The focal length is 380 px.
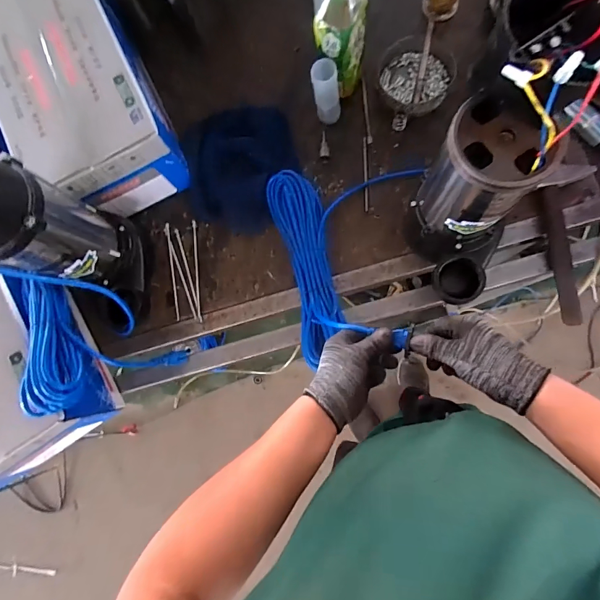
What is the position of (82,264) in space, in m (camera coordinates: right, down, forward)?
(-0.329, -0.054, 0.573)

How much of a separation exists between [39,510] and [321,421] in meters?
1.557

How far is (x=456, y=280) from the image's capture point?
2.121ft

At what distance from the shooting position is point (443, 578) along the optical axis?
0.230m

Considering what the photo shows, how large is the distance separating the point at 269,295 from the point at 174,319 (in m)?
0.187

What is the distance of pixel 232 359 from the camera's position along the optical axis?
711 millimetres

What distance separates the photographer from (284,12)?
794 mm

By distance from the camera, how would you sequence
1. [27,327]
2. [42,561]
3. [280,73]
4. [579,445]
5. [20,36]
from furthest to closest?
[42,561]
[280,73]
[20,36]
[27,327]
[579,445]

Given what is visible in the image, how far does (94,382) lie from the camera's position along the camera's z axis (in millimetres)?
652

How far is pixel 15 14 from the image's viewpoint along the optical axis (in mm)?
644

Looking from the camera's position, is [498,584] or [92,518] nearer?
[498,584]

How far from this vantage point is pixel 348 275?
2.295 ft

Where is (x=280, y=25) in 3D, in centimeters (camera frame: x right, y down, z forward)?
(-4.0, -57.6, 79.3)

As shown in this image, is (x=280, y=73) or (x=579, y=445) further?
(x=280, y=73)

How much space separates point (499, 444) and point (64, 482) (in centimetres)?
165.7

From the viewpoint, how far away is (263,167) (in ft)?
2.386

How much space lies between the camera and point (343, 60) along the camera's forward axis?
0.651 m

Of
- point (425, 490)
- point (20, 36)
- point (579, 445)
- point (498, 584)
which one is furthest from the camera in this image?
point (20, 36)

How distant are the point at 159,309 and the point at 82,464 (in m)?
1.115

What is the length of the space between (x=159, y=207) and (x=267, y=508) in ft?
1.941

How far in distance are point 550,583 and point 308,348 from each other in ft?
1.487

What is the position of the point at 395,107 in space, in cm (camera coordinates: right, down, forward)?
(18.3, -37.0, 72.6)

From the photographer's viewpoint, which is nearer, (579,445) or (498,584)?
(498,584)
